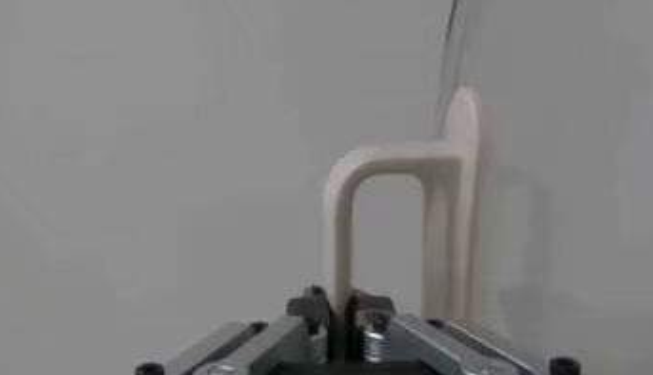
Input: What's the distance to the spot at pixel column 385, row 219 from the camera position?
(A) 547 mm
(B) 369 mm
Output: A
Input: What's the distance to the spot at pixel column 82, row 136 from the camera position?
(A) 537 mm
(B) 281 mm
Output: A
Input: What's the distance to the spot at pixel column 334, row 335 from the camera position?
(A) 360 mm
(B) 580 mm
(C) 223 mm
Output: C
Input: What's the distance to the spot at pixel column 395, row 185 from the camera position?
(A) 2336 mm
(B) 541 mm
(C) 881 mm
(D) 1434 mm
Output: B
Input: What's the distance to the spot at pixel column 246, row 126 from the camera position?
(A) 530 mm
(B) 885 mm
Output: A
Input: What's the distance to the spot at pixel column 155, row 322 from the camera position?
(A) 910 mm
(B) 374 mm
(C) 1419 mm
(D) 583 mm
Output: D
